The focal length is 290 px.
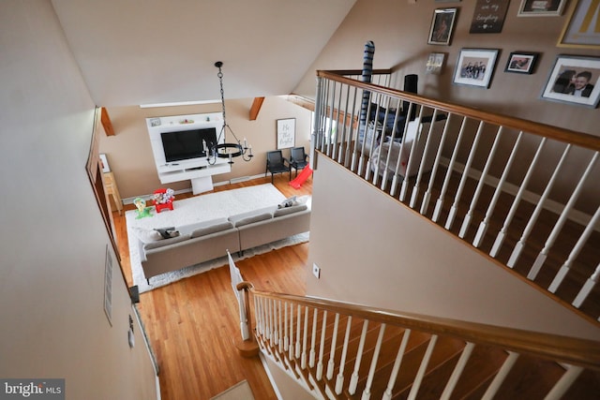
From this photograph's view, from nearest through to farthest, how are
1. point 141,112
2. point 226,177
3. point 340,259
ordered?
point 340,259 < point 141,112 < point 226,177

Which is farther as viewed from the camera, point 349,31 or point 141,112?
point 141,112

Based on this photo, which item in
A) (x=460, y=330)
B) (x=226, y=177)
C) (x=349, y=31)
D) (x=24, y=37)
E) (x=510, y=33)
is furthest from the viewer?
(x=226, y=177)

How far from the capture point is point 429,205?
2328 mm

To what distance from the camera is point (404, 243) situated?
7.97ft

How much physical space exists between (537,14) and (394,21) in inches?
61.3

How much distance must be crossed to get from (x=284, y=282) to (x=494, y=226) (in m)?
3.68

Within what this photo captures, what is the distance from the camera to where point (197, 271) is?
5.30 meters

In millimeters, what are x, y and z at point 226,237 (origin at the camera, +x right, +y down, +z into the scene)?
(-1327, 676, 5234)

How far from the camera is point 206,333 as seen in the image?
4.11m

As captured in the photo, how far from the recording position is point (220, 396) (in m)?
3.32

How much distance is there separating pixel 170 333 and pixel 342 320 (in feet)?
8.35

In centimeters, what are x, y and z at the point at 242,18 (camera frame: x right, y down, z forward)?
(-72, -229, 365)

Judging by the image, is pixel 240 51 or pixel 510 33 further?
pixel 240 51

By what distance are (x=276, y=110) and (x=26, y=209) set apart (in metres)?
7.70

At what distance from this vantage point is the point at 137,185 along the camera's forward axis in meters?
7.43

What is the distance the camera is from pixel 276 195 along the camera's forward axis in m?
7.98

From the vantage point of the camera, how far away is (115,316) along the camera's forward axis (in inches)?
86.7

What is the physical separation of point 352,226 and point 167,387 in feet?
9.49

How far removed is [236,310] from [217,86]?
12.4ft

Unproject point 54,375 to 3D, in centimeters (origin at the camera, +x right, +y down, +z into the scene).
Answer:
(-86, 61, 102)

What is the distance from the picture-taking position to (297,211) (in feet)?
18.9

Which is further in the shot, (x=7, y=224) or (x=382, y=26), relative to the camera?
(x=382, y=26)
